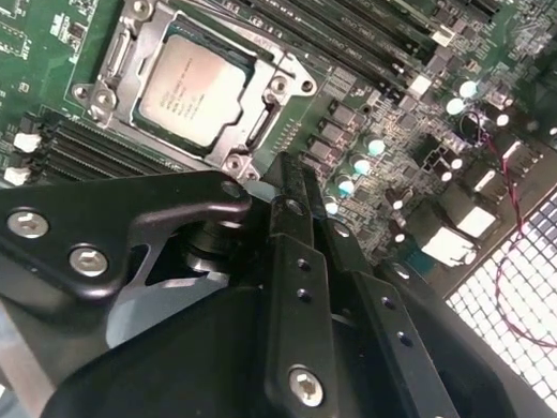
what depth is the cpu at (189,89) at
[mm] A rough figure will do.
198 mm
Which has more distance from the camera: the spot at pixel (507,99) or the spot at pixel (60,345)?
The spot at pixel (507,99)
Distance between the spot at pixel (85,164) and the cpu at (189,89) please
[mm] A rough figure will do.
73 mm
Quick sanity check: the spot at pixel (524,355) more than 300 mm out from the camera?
No
